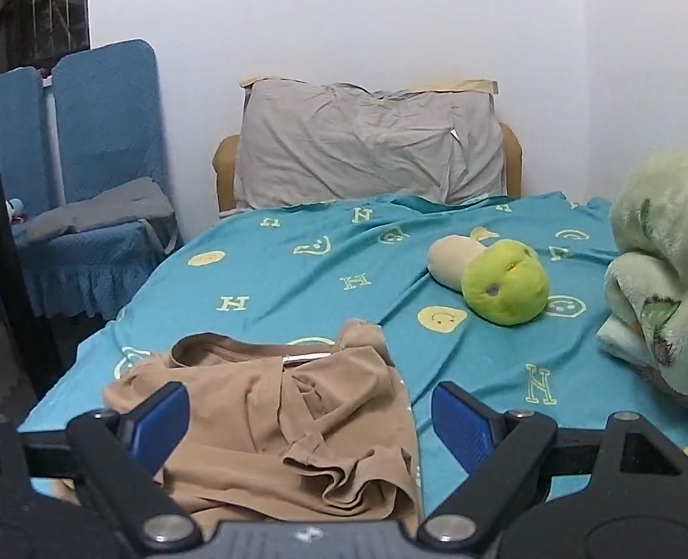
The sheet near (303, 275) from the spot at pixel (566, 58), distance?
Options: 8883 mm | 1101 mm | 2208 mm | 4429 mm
1101 mm
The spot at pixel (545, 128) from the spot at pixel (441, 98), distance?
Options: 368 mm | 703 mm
368 mm
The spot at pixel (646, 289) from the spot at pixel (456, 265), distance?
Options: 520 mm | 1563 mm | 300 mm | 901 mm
300 mm
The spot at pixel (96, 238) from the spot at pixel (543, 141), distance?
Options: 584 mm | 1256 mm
1256 mm
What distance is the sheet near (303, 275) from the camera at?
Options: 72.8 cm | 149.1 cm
72.8 cm
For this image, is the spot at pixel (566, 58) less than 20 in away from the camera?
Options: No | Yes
No
